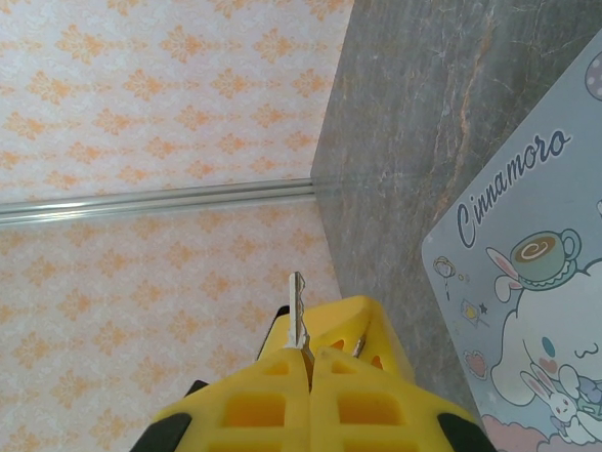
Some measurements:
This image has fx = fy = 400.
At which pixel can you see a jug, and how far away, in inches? Not in frame
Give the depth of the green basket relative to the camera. Not in this picture
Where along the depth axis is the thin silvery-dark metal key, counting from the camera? 4.3 inches
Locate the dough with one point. No dough in view
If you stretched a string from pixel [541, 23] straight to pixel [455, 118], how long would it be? 4.0 inches
